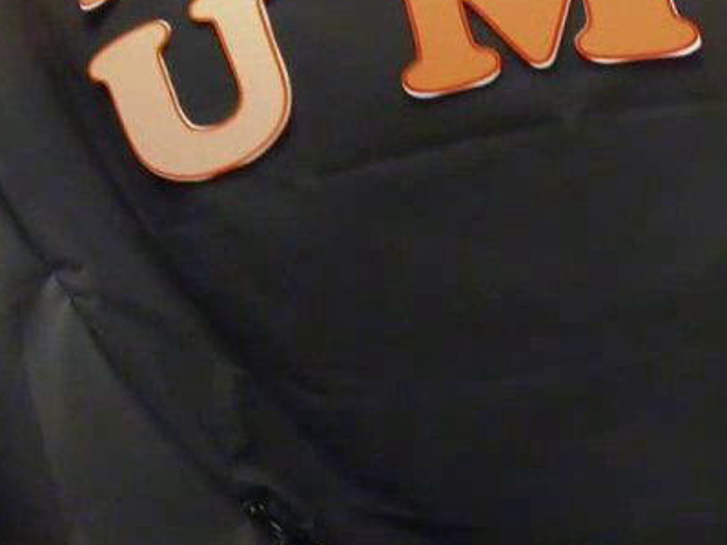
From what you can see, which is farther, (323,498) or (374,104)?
(323,498)

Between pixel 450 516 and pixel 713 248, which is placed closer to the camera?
pixel 713 248

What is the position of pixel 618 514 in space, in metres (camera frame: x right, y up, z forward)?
(0.435, -0.468, 0.846)

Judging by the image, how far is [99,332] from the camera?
3.141 feet

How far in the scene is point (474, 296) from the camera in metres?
0.77

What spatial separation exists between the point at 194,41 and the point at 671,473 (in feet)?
3.46

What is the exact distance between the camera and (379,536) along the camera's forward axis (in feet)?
3.24

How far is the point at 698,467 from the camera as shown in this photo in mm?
773

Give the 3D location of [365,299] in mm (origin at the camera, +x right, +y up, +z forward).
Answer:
(2, -43, 811)

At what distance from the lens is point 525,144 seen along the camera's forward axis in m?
0.68

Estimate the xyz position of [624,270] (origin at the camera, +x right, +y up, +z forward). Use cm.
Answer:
(33.4, 1.3, 70.4)

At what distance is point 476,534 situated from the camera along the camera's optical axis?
93.4 cm

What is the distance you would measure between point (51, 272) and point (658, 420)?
1.07 metres

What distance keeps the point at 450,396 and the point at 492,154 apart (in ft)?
1.32

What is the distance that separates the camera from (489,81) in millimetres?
669

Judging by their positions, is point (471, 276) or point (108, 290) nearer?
point (471, 276)

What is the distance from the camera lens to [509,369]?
796 millimetres

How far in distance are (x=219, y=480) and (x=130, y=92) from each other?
0.78 meters

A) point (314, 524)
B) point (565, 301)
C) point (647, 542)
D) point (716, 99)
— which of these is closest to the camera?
point (716, 99)

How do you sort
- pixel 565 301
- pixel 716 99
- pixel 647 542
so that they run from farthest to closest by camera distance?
pixel 647 542 → pixel 565 301 → pixel 716 99

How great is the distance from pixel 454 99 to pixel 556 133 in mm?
133

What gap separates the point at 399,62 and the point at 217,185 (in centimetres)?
30.6

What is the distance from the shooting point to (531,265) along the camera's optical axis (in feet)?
2.41
